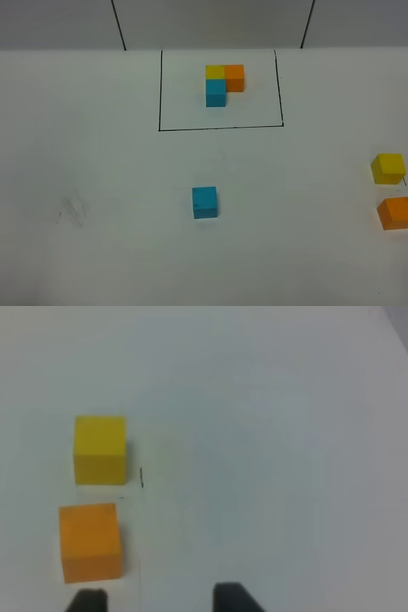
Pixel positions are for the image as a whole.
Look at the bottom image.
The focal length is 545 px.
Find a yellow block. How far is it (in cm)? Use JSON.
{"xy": [100, 449], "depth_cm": 39.8}
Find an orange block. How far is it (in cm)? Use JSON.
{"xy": [89, 541], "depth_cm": 35.9}
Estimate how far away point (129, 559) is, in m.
0.387
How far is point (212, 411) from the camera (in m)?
0.481
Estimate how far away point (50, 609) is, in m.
0.360
